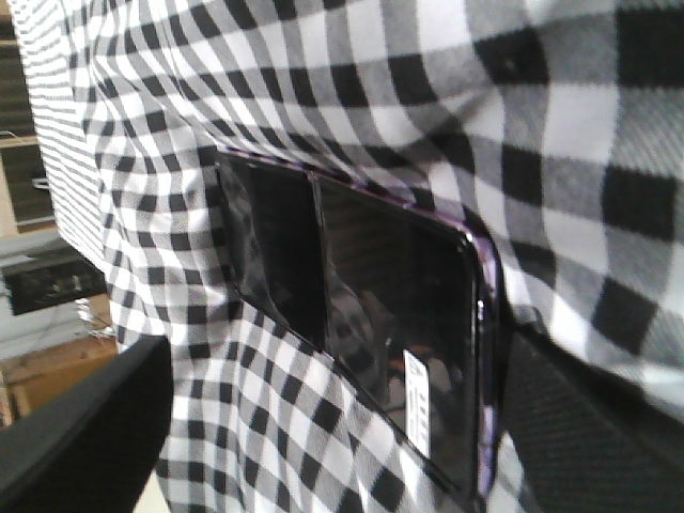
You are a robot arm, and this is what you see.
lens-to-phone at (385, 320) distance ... 6.1 in
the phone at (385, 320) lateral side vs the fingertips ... right
